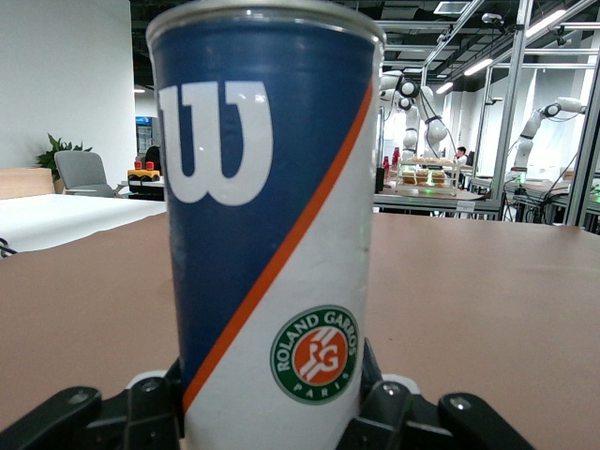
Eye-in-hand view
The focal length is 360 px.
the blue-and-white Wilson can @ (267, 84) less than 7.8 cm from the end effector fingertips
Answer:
no
